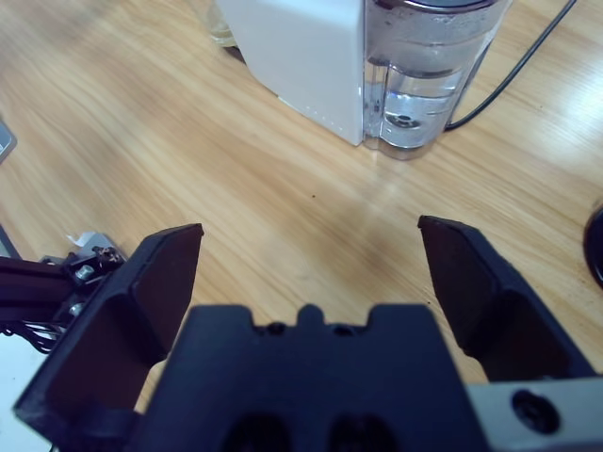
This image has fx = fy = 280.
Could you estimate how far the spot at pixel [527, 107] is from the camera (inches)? 11.6
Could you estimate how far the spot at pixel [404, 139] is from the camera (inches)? 10.8
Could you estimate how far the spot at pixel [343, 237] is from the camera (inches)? 11.7
